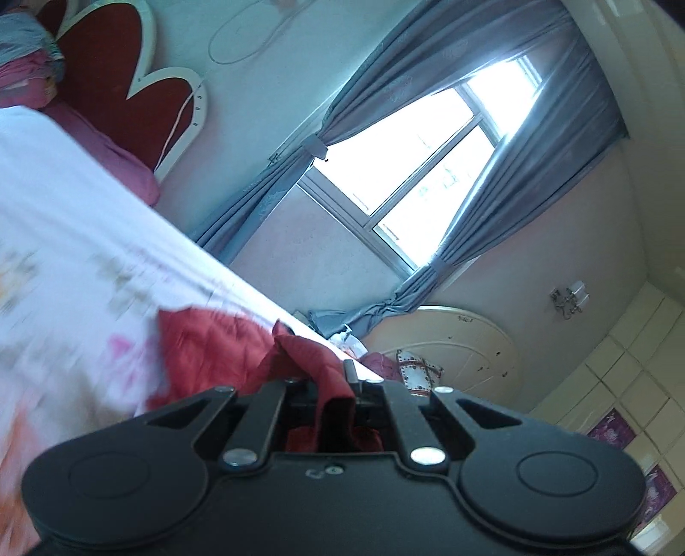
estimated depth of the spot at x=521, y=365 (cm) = 210.4
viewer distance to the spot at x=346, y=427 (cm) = 10.3
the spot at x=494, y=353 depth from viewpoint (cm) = 198.6
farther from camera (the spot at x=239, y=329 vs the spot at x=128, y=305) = spot at x=239, y=329
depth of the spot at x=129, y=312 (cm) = 29.4
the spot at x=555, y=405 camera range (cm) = 216.6
